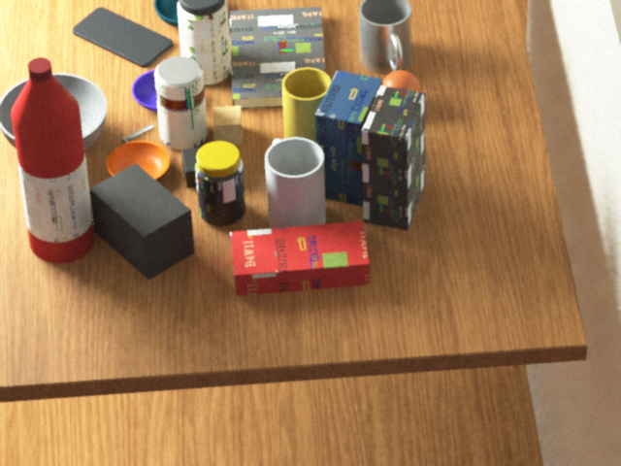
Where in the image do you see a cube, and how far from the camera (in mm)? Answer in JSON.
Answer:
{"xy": [227, 124], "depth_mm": 3656}

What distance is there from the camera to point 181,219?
3.472m

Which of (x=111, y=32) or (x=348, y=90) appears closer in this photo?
(x=348, y=90)

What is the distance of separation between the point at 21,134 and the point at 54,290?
0.233 meters

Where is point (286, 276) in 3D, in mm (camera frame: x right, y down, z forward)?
(-31, 56, 3453)

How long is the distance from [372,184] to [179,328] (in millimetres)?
325

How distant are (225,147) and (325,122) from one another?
0.138 meters

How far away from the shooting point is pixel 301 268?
3449mm

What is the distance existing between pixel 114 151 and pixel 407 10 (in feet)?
1.542

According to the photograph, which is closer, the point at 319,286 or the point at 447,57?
the point at 319,286

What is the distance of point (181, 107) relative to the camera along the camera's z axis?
3617 mm

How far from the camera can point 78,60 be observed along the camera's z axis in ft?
12.537

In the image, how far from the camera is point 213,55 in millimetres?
3733

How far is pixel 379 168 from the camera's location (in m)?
3.484

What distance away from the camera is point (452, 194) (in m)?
3.599

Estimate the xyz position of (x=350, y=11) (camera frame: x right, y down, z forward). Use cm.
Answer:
(5.9, -32.6, 388.5)

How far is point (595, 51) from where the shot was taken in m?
3.520
